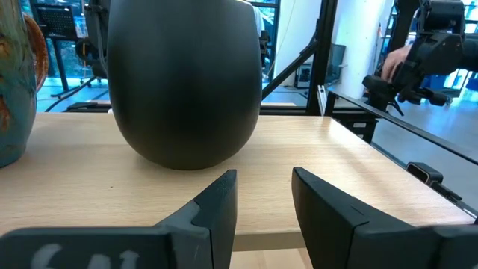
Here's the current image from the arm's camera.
the brown-olive mug @ 13,82 ahead of fingertips along the tool axis (inches):
2.2
L/R of the black mug @ 185,82 w.r.t. gripper:
left
end effector lateral offset to the brown-olive mug @ 13,82 (inches):
6.0 left
